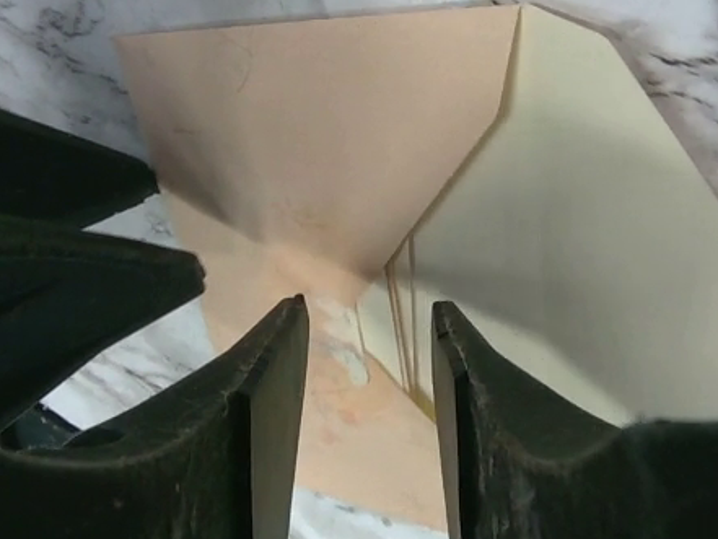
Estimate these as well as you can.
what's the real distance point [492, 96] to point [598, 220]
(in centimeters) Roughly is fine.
3 centimetres.
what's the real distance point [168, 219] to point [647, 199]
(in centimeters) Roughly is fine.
14 centimetres.
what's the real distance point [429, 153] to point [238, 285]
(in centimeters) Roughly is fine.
8 centimetres.
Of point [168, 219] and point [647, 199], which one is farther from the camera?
Point [168, 219].
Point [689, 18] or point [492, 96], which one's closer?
Point [689, 18].
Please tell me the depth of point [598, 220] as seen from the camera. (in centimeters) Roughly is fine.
13 centimetres.
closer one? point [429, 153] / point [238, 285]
Point [429, 153].
